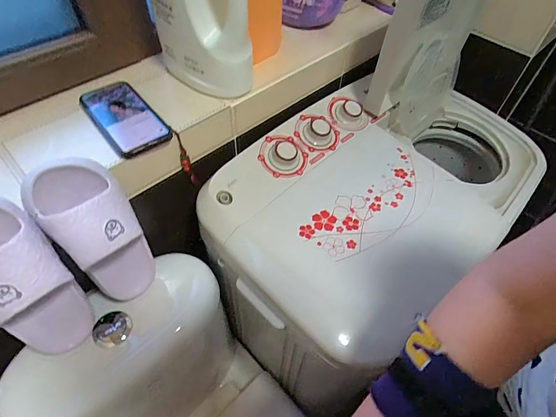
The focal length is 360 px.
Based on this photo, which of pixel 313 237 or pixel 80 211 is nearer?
pixel 80 211

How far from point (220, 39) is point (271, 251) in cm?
32.7

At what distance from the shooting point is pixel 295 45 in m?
0.768

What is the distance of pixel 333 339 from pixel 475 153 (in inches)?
24.93

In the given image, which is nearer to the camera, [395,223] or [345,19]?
[395,223]

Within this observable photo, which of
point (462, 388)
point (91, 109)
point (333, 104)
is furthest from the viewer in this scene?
point (333, 104)

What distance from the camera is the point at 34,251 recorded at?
1.368ft

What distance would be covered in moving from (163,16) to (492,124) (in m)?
0.737

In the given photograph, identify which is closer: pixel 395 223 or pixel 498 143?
pixel 395 223

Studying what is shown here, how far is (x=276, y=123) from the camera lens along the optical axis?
2.192 feet

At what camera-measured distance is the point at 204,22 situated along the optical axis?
51.1 centimetres

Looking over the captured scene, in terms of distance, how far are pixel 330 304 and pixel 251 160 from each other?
0.908ft

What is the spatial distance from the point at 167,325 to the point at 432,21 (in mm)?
769

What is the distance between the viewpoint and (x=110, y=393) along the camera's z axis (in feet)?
1.852

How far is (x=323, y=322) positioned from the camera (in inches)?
22.49

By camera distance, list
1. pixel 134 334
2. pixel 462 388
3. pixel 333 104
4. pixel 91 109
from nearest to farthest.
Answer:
pixel 462 388 < pixel 91 109 < pixel 134 334 < pixel 333 104

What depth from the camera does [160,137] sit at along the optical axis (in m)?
0.512

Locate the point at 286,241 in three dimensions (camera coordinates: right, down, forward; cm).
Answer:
(1.4, 5.1, 56.8)

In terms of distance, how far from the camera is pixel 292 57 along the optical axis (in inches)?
31.22

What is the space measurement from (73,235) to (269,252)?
266 millimetres

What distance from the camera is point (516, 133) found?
2.624 ft

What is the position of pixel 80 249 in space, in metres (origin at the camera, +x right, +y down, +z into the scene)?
(-0.244, 0.051, 0.451)

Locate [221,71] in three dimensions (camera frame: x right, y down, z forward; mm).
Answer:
(-87, -213, 559)
